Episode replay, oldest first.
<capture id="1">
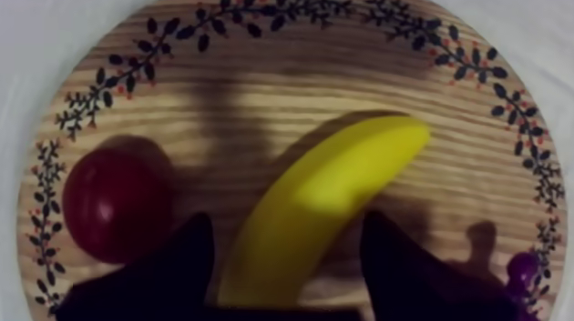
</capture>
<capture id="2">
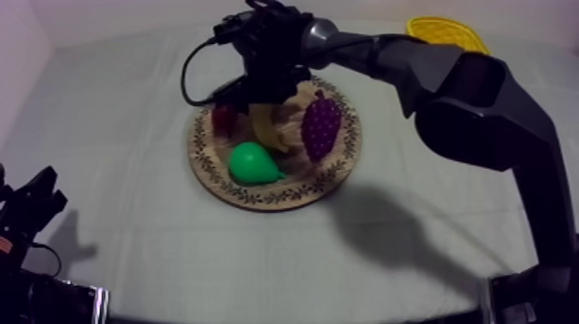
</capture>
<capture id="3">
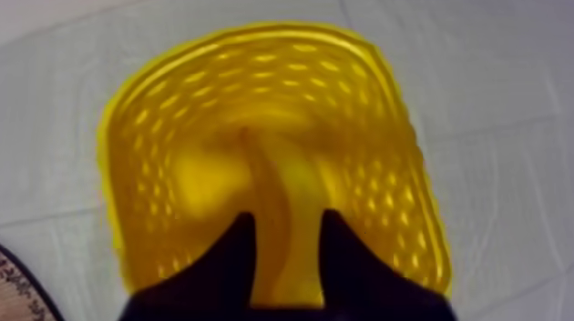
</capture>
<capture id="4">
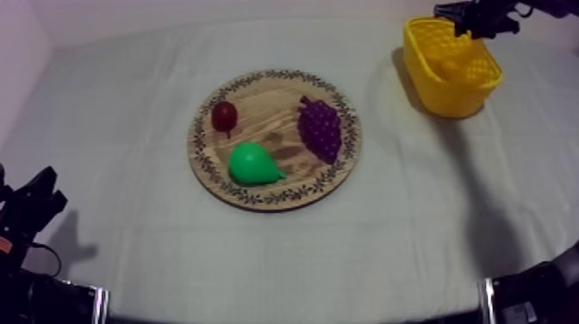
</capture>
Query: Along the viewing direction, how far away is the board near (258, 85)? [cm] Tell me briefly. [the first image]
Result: Maybe 14.9 centimetres.
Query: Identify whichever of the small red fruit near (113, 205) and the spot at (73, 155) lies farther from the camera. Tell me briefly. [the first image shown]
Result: Probably the spot at (73, 155).
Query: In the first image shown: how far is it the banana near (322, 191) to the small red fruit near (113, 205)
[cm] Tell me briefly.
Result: It comes to 7.6 centimetres.
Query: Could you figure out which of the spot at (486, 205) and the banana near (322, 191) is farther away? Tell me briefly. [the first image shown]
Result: That's the spot at (486, 205).
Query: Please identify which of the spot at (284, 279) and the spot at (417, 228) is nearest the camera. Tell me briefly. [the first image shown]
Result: The spot at (284, 279) is closer.
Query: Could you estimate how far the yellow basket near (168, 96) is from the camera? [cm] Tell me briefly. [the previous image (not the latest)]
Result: Roughly 22.2 centimetres.
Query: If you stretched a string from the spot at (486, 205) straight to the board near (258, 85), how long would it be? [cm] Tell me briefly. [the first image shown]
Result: It comes to 12.3 centimetres.
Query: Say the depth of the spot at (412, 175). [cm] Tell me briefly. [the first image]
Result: 15.6 centimetres from the camera.
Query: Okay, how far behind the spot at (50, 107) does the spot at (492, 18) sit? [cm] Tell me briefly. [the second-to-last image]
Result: 4.9 centimetres, approximately.
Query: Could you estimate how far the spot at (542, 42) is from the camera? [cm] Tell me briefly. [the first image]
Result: 15.4 centimetres or so.
